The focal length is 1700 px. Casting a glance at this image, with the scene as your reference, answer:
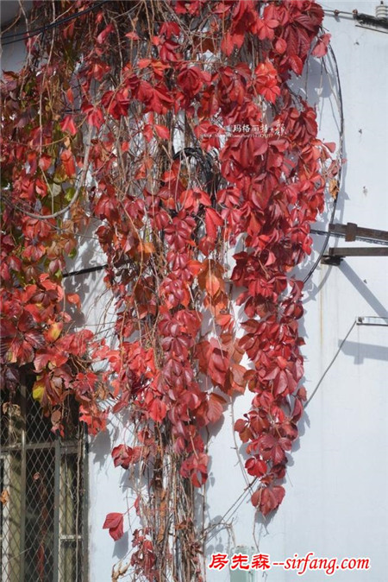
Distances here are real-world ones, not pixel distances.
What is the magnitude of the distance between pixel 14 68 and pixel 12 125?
107 cm

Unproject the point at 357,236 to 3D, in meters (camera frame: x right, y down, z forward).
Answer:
(0.92, -0.31, 9.57)

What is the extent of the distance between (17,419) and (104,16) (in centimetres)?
262

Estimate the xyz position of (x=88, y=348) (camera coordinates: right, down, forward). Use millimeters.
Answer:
(-624, 339, 10047)

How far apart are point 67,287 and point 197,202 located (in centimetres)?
174

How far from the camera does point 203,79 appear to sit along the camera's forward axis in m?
9.24

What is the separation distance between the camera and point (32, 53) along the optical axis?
35.7 ft

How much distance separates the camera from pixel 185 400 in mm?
8961

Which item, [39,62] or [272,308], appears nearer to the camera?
[272,308]

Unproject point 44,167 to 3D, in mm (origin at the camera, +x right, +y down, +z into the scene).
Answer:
(-918, -759, 10430)

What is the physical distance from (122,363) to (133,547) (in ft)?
3.34

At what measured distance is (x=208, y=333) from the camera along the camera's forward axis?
9.41 metres

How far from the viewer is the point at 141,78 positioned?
958 cm

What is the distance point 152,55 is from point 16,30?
2012mm

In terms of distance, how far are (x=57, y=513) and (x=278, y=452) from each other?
2.04m

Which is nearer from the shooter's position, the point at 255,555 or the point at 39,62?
the point at 255,555

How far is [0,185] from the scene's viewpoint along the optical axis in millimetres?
10789

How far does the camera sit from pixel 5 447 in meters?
10.9

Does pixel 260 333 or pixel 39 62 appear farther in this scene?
pixel 39 62

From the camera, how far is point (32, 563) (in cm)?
1067

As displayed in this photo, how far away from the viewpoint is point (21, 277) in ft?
34.1
